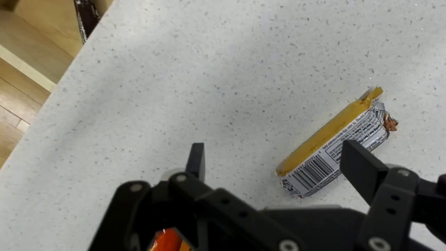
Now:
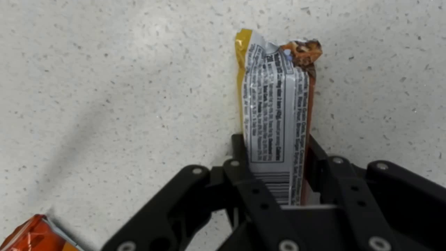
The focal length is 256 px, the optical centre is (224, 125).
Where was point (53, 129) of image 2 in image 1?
[182, 148]
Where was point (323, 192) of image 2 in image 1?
on the gripper
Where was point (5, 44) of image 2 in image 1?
[159, 91]
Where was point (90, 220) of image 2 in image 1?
hidden
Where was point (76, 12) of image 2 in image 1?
[216, 73]
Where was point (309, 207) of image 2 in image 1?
on the gripper
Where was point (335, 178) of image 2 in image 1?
on the gripper
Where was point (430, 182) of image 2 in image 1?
on the gripper
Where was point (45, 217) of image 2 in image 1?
hidden
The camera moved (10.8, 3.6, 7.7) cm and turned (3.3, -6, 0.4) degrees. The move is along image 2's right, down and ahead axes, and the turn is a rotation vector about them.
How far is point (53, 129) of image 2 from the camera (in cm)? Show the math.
Same point in image 1: (182, 148)
Lens distortion: small
Corrected for the turn = (182, 148) rotated by (-3.3, 6, -0.4) degrees = (209, 163)
Disparity in x = 209 - 53 = 156 px
Pixels from centre = 209 - 224 = -15 px
Depth = (focal length * move right - pixels from centre * move ahead) / disparity = (256 * 10.8 - (-15) * 7.7) / 156 = (2764.8 - (-115.5)) / 156 = 2880.3 / 156 = 18.5 cm
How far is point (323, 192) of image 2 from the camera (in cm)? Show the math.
Same point in image 1: it moves with the camera, so can't triangulate
Estimated depth ~ 12.7 cm
